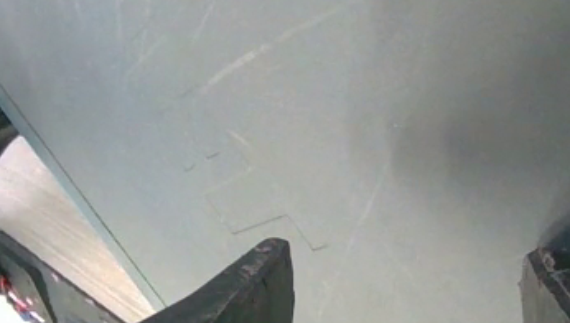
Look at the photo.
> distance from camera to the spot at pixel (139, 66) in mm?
235 millimetres
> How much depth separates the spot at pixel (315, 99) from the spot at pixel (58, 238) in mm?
402 millimetres
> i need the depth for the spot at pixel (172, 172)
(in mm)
257 millimetres
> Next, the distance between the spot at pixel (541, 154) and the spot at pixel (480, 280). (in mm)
43 millimetres
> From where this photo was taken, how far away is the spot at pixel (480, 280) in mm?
161 millimetres
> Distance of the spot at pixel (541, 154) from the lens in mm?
130 millimetres
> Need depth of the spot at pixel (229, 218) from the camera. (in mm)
242 millimetres
